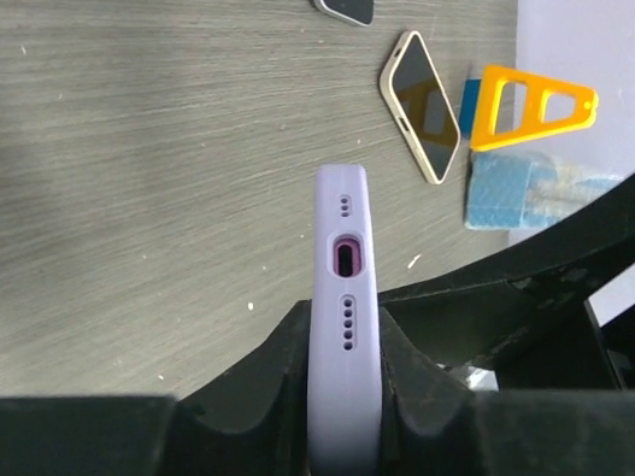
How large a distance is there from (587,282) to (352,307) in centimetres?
11.0

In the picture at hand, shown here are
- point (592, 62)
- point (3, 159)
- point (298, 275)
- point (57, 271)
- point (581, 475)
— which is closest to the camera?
point (581, 475)

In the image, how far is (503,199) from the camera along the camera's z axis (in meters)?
0.61

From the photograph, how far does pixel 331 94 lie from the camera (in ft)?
1.38

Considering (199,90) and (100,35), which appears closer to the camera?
(100,35)

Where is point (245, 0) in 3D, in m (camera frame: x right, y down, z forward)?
(-0.046, -0.153, 0.341)

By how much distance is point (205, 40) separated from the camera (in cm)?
32.3

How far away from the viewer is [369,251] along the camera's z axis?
101mm

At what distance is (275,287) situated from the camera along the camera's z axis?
1.307 feet

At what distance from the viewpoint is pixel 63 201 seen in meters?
0.27

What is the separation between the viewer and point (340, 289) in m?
0.09

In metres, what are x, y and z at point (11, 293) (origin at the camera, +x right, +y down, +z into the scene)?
(-0.147, 0.027, 0.258)

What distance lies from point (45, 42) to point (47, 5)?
0.057ft

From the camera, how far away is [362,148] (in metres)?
0.46

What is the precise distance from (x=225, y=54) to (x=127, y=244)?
0.441 feet

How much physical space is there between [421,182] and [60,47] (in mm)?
372

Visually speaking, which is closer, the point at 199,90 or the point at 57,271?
the point at 57,271

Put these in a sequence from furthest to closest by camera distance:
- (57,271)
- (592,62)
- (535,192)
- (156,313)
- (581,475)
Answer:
(592,62), (535,192), (156,313), (57,271), (581,475)

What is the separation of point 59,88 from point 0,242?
0.261 ft

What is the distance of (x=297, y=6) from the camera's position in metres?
0.38

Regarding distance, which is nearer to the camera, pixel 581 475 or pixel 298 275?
pixel 581 475

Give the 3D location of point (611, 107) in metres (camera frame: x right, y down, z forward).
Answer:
(0.398, -0.176, 0.679)

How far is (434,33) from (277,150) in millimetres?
254
